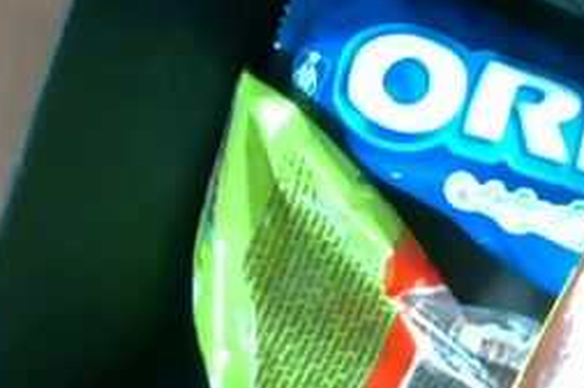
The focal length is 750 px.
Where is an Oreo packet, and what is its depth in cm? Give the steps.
Pixel: (478, 125)
Edge pixels: (390, 184), (502, 17)
Size in the image = sqrt((502 - 390)^2 + (184 - 17)^2) = 201 px
True size ≈ 4.1 cm
Distance = focal length * true size / size in the image = 750 * 4.1 / 201 = 15.3 cm
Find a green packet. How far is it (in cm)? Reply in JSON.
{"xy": [361, 368], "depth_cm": 17.1}
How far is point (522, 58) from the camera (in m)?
0.148
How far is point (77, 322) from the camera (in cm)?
19.6
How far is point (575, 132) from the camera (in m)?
0.138
